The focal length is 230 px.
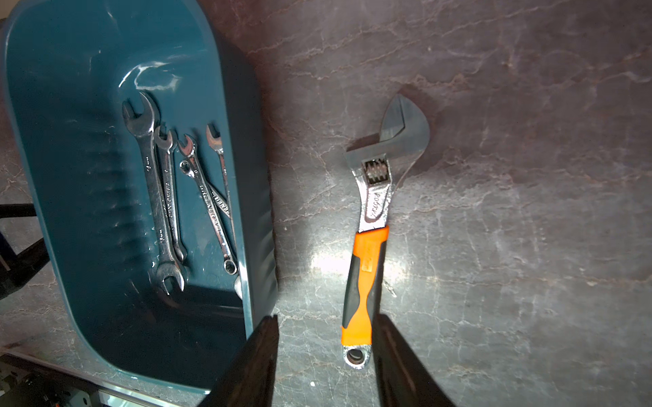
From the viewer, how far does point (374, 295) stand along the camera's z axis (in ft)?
0.57

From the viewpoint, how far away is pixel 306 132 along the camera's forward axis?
175mm

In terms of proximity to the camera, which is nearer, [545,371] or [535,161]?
[535,161]

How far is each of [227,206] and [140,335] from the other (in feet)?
0.43

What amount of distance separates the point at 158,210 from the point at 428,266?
24.0cm

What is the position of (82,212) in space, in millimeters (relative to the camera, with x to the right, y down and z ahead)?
(-195, 9, 185)

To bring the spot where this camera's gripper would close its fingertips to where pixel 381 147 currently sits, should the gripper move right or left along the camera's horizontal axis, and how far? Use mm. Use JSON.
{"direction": "right", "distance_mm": 39}

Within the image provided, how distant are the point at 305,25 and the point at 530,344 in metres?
0.27

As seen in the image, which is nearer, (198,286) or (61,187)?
(61,187)

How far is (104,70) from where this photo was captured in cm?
18.6

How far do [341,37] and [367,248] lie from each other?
138mm

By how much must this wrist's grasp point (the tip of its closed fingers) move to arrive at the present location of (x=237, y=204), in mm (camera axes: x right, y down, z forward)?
(-47, -49, 29)

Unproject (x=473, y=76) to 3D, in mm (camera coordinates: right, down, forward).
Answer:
(95, -73, 143)

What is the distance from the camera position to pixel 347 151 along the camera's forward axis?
0.17 m

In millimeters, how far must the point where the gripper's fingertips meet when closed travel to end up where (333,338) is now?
130

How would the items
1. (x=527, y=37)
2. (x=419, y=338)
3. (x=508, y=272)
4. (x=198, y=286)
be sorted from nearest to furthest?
1. (x=527, y=37)
2. (x=508, y=272)
3. (x=419, y=338)
4. (x=198, y=286)

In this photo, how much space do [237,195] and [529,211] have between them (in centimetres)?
18.5

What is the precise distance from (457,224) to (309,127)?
0.13m

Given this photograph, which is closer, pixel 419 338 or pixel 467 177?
pixel 467 177

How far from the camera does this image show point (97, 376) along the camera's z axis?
308 millimetres

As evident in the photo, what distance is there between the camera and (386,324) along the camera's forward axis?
0.09 meters

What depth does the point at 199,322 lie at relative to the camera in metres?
0.22

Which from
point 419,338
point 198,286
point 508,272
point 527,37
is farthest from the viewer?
point 198,286

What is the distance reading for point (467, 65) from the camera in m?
0.14

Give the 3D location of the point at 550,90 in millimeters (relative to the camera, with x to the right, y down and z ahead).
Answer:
(136, -61, 136)

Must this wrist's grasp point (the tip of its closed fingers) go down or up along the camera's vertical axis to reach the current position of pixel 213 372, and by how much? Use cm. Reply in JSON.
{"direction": "down", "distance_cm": 6.9}

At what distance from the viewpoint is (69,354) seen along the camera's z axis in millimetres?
314
